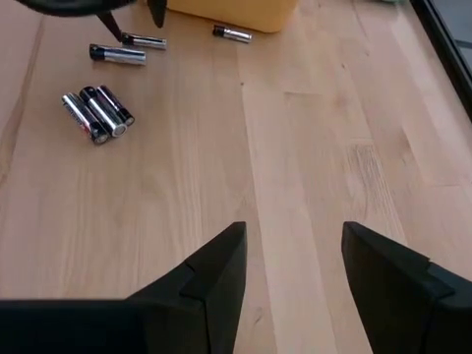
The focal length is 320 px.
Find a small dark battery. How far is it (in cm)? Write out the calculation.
Position in the image: (74, 104)
Edges: (66, 94), (104, 142)
Size in the image = √((104 - 66)² + (142 - 94)²) = 61 px
True size ≈ 5.3 cm
Depth = focal length × true size / size in the image = 320 × 5.3 / 61 = 27.8 cm
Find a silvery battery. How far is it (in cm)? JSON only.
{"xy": [102, 53], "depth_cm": 29.8}
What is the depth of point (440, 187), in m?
0.34
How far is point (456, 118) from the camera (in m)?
0.41
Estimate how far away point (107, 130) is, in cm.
26.1
